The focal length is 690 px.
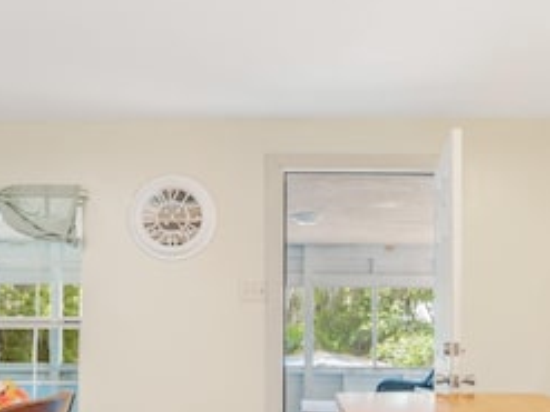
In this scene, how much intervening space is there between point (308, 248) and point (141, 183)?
13.2ft

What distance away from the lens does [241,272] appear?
13.0 feet

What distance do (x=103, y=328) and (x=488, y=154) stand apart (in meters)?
2.43

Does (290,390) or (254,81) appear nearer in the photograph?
(254,81)

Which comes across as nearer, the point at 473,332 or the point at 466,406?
the point at 466,406

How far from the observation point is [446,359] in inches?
113

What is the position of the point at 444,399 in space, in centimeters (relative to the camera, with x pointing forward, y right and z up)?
(247, 64, -73)

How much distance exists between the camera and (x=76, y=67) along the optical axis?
3.22 m

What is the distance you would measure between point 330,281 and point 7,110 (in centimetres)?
460

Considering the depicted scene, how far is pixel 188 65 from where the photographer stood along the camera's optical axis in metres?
3.15

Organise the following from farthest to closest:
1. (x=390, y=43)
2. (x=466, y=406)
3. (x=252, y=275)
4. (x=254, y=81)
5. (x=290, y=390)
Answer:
(x=290, y=390) > (x=252, y=275) > (x=254, y=81) > (x=390, y=43) > (x=466, y=406)

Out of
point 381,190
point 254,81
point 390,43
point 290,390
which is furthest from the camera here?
point 290,390

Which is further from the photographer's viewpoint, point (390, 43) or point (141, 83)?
point (141, 83)

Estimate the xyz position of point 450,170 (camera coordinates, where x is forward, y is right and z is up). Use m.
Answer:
(2.94, 0.76, 0.15)

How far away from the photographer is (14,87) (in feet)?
11.6

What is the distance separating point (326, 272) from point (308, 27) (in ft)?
17.5

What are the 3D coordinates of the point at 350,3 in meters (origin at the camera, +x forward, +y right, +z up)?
(2.48, 0.27, 0.69)

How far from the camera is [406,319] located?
7685 mm

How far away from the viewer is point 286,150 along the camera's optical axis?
4.02m

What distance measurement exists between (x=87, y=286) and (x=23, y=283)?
16.3 inches

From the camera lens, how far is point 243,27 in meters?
2.72

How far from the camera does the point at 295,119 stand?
402cm

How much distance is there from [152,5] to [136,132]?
163 cm
